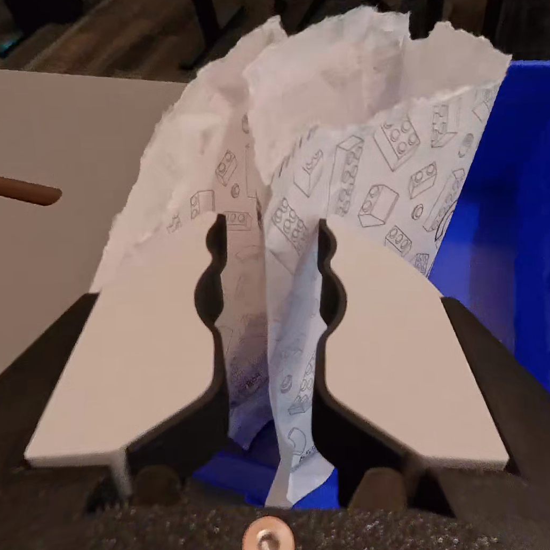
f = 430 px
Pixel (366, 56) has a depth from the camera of 19 cm.
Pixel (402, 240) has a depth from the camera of 16 cm.
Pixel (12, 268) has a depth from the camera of 33 cm.
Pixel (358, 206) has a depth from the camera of 15 cm.
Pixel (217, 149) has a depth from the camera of 19 cm.
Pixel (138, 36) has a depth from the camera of 222 cm.
